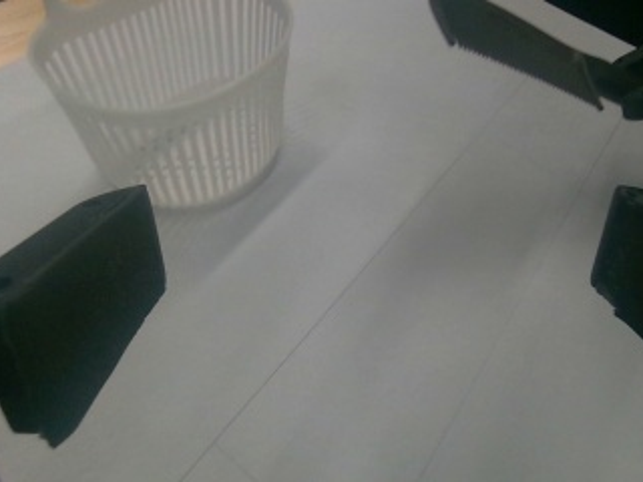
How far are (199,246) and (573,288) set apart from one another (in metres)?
0.250

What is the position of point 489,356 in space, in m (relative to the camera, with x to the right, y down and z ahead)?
(0.101, 0.070, 0.256)

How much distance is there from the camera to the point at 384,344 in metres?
0.253

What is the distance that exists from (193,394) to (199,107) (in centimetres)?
14.4

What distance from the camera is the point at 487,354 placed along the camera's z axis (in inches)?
10.09

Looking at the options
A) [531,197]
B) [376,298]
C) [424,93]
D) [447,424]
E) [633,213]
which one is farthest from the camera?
[424,93]

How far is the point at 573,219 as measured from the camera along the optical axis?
12.56 inches

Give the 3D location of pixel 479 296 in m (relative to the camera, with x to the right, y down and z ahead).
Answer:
(0.102, 0.036, 0.276)

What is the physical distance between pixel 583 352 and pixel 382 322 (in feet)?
0.427

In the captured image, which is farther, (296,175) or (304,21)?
(304,21)

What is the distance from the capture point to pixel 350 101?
355 mm

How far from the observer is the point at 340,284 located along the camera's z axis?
27.1 cm

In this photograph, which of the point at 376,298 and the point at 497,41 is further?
the point at 376,298

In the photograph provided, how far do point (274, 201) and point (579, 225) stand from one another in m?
0.228

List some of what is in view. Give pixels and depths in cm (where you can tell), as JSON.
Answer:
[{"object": "comb", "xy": [525, 47], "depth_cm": 20.6}, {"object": "basket", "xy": [163, 99]}]

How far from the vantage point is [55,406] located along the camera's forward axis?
6.3 centimetres

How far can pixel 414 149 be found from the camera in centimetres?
33.6

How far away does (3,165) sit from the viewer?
28.9cm
